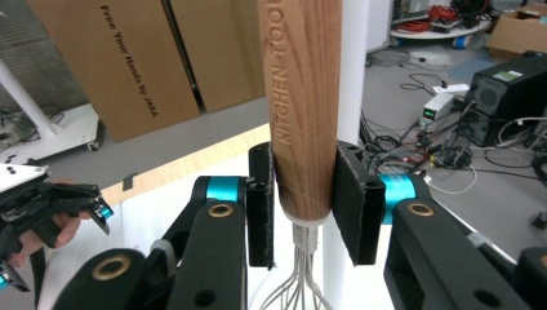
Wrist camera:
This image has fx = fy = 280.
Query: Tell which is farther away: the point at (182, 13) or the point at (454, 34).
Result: point at (454, 34)
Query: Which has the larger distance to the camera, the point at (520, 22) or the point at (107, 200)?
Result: point at (520, 22)
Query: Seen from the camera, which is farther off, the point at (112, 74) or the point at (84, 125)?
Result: point at (84, 125)
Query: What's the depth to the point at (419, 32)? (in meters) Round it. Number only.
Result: 2.3
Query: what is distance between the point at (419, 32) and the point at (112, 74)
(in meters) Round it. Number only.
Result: 2.3
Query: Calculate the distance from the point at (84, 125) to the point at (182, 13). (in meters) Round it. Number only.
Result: 1.1
